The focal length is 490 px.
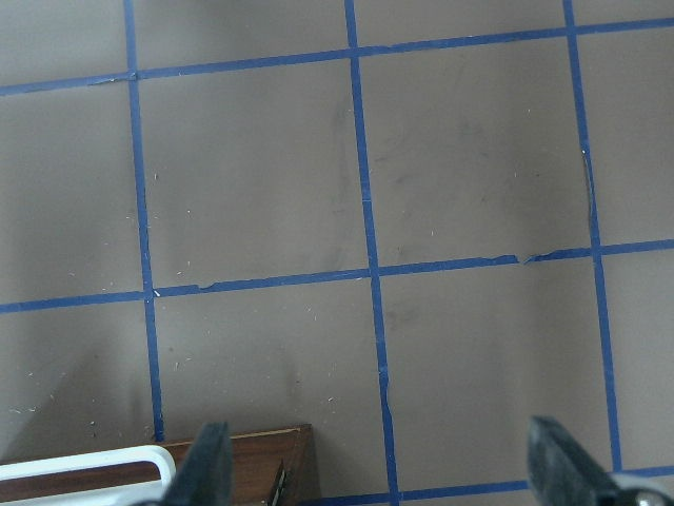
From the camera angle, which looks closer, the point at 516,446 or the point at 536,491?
the point at 536,491

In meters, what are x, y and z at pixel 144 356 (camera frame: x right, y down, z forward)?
(-0.208, 0.110, 0.526)

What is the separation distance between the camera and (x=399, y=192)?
0.527 meters

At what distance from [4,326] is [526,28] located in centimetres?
65.2

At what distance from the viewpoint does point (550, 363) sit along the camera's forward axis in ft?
1.704

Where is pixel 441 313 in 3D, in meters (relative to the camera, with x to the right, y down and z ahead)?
(0.110, 0.063, 0.522)

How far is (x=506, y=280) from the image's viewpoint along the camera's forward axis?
522 millimetres

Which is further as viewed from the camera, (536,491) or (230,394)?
(230,394)

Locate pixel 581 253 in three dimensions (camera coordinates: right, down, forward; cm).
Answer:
(26.0, -0.1, 52.2)

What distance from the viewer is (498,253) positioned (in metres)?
0.523

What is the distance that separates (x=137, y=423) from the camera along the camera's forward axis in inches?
20.63

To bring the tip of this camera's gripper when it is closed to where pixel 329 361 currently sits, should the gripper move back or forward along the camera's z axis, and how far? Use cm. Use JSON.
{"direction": "forward", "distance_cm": 36.2}

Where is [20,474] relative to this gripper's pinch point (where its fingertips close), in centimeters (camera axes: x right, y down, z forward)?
(-26.0, 11.4, 21.8)

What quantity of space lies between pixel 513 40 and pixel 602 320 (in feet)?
1.038

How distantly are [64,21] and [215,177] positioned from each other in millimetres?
242

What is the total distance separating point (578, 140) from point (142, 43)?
0.485 meters

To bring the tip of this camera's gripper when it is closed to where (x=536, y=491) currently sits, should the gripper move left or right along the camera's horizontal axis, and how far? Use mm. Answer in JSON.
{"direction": "right", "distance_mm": 45}

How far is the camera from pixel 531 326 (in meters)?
0.521

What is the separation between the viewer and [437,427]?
20.44 inches

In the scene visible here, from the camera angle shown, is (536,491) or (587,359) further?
(587,359)

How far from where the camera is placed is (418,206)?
1.726 feet

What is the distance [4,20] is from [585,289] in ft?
2.293

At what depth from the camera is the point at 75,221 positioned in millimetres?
531

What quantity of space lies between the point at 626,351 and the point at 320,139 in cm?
39.7

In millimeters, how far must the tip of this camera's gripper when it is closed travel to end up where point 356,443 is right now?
387
